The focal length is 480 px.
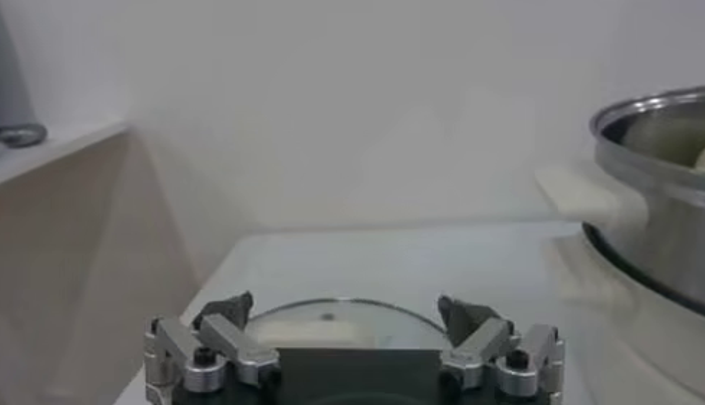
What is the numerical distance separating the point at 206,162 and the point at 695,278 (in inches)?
26.51

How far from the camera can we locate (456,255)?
2.071ft

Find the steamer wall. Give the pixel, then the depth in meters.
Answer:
(702,229), 0.231 meters

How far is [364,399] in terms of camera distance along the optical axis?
0.459 ft

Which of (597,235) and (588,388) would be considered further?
(588,388)

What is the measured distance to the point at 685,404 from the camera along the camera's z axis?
274 mm

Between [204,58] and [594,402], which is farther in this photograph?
[204,58]

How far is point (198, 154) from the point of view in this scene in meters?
0.765

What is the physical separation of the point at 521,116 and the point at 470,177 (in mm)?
111

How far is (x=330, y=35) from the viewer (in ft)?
2.208

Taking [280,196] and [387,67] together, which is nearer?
[387,67]

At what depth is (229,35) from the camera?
69.4 centimetres

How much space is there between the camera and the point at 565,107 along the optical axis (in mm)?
661

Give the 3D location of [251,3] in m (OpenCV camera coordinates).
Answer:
(-0.148, -0.290, 0.675)

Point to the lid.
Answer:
(327, 323)

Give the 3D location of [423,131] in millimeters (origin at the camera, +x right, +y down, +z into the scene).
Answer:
(102, -103, 697)

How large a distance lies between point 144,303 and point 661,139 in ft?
2.793

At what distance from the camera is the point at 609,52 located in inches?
24.93

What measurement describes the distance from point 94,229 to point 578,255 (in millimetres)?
817
